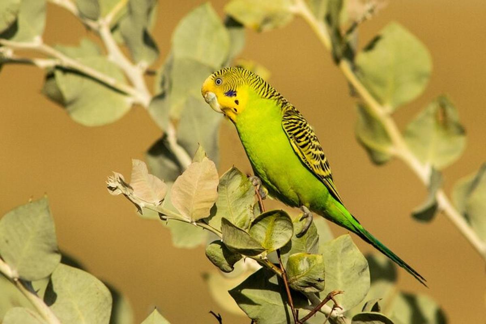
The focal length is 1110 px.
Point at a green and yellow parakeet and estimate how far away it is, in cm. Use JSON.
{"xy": [282, 149], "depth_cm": 68.5}
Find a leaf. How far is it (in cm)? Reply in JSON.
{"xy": [394, 66], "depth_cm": 70.3}
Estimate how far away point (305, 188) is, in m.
0.692
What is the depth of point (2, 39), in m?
0.661
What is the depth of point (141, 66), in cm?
68.7
